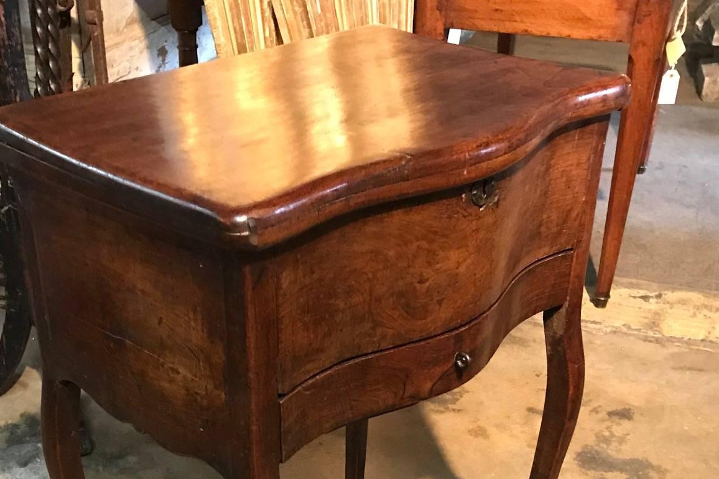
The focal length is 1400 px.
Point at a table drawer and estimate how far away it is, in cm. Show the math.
Location: (424, 259)
Edge pixels: (278, 337), (589, 167)
Size in pixels = sqrt((589 - 278)**2 + (337 - 167)**2) = 354 px
Real size ~ 32.2 cm
Depth = focal length * real size / size in pixels = 1400 * 32.2 / 354 = 127.3 cm
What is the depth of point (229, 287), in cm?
115.5
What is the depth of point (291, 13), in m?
2.37
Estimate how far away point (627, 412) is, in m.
2.28
